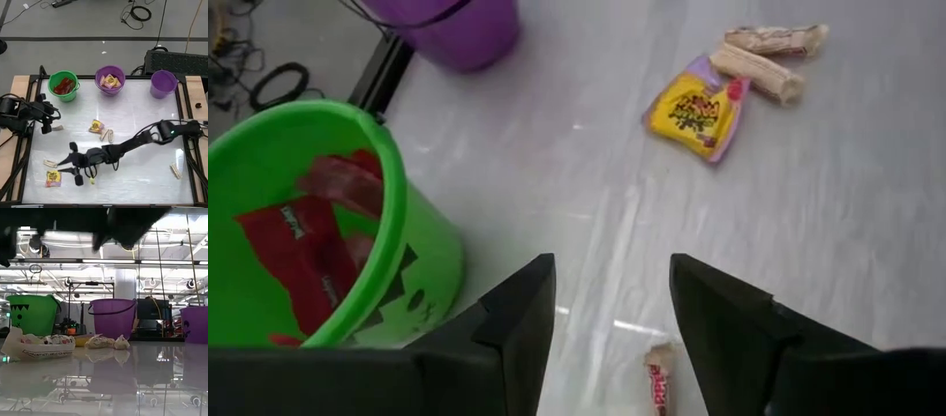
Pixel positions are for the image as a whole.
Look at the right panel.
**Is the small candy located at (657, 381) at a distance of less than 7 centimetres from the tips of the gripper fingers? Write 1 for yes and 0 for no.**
0

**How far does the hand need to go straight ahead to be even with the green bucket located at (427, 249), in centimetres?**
11.8 centimetres forward.

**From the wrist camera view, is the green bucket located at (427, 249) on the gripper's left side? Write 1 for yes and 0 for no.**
1

